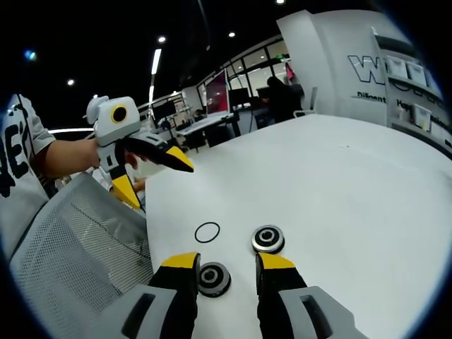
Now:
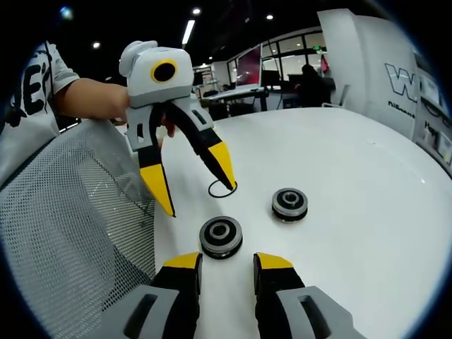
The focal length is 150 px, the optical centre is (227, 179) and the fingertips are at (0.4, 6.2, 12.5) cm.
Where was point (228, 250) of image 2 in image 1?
[218, 290]
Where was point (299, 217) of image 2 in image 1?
[277, 250]
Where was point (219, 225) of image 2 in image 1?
[209, 271]
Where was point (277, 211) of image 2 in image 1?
[256, 249]
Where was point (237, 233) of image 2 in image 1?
[225, 275]
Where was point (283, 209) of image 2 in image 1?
[261, 247]
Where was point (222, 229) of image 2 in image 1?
[212, 274]
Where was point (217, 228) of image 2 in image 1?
[207, 274]
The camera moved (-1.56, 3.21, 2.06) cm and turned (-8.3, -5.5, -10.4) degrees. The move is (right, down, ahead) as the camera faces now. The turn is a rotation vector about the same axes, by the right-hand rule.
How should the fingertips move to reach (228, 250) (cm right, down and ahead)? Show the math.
In image 1: (218, 290)
Lens distortion: too large to triangulate
Depth by eye ≈ 12.0 cm
Right of the camera ≈ 0.0 cm
Down from the camera ≈ 6.2 cm
Offset = (right, down, depth) − fingertips = (0.0, 6.2, 12.0) − (0.4, 6.2, 12.5) = (-0.4, 0.0, -0.5) cm
Would closing now pinch that exact spot? yes
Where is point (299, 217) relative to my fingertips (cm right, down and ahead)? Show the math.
In image 1: (277, 250)
Lens distortion: too large to triangulate
Depth by eye ≈ 14.1 cm
Right of the camera ≈ 7.6 cm
Down from the camera ≈ 4.0 cm
Offset = (right, down, depth) − fingertips = (7.6, 4.0, 14.1) − (0.4, 6.2, 12.5) = (7.2, -2.2, 1.6) cm
Would closing now pinch that exact spot? no
